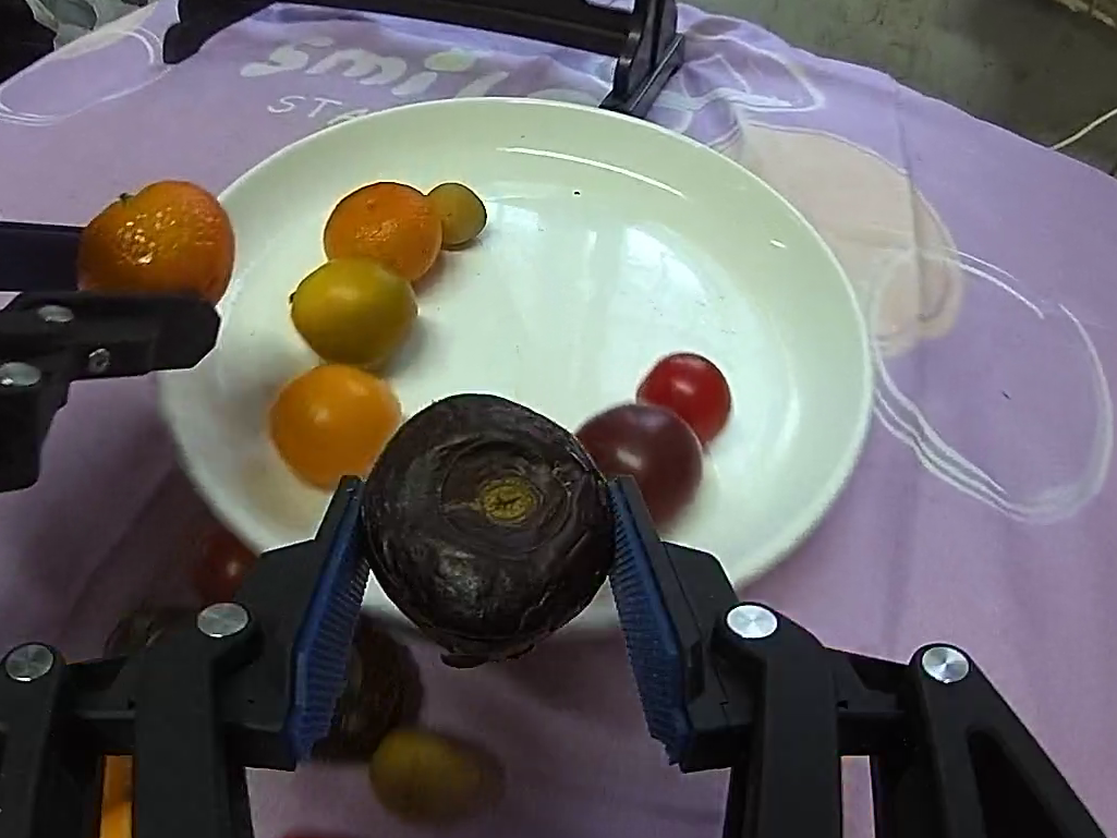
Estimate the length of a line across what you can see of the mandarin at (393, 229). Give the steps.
Real span ≈ 4.3 cm
Endpoints: (333, 211), (442, 244)
Apparent span = √((442 - 333)² + (244 - 211)²) = 114 px
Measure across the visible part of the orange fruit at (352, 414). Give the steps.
Real span ≈ 3.9 cm
Endpoints: (277, 452), (394, 393)
Apparent span = √((394 - 277)² + (452 - 393)²) = 131 px
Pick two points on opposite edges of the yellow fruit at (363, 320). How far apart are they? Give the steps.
Real span ≈ 3.9 cm
Endpoints: (303, 280), (401, 345)
Apparent span = √((401 - 303)² + (345 - 280)²) = 118 px
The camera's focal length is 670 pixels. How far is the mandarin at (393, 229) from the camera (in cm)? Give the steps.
Distance from the camera = focal length × real span / apparent span = 670 × 4.3 / 114 = 25.3 cm
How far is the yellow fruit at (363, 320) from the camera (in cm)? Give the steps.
Distance from the camera = focal length × real span / apparent span = 670 × 3.9 / 118 = 22.1 cm
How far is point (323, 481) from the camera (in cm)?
18.6
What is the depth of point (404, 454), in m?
0.113
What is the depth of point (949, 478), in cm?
19.8
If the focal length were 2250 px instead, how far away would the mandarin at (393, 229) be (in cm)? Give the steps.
Distance from the camera = focal length × real span / apparent span = 2250 × 4.3 / 114 = 84.9 cm
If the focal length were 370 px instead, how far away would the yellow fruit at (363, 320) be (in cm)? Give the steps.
Distance from the camera = focal length × real span / apparent span = 370 × 3.9 / 118 = 12.2 cm
